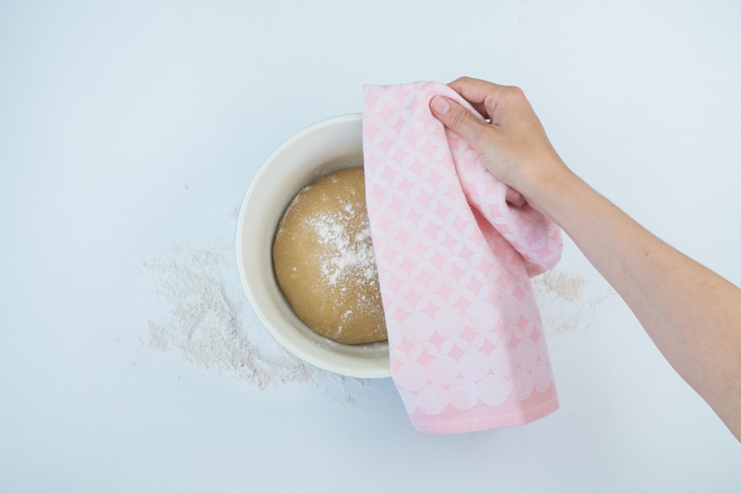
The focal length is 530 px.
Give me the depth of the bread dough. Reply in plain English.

The bread dough sits 54.4 cm from the camera.

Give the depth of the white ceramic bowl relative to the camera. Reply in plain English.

The distance from the camera to the white ceramic bowl is 54.9 cm.

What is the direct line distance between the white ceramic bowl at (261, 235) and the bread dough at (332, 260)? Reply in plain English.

A straight line from the white ceramic bowl at (261, 235) to the bread dough at (332, 260) would be 7.8 cm long.

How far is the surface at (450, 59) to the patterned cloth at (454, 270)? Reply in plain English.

The real-world distance between the surface at (450, 59) and the patterned cloth at (454, 270) is approximately 38.7 cm.

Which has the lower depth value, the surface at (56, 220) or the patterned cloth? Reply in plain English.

Looking at the surface at (56, 220) and the patterned cloth, what sits nearer the lens is the patterned cloth.

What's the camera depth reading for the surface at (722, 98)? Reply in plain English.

The surface at (722, 98) sits 79.5 cm from the camera.

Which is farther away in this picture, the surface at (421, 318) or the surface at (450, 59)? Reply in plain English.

As for the surface at (421, 318) and the surface at (450, 59), the farther away is the surface at (450, 59).

